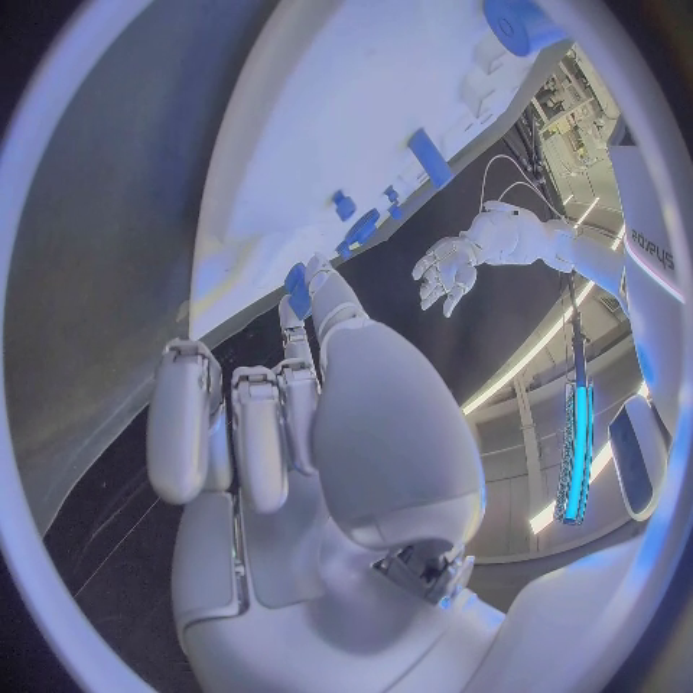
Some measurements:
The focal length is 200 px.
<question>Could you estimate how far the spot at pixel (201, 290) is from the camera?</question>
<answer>Around 10.5 centimeters.</answer>
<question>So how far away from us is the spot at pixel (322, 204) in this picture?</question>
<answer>It's about 11.1 centimeters away.</answer>
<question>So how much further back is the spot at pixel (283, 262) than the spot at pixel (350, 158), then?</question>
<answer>Something like 9.4 centimeters.</answer>
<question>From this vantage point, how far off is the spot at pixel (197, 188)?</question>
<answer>5.4 centimeters from the camera.</answer>
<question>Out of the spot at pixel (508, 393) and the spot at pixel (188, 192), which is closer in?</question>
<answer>Pretty sure it's the spot at pixel (188, 192).</answer>
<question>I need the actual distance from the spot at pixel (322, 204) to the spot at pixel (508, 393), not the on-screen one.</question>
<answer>Somewhere around 301.9 centimeters.</answer>
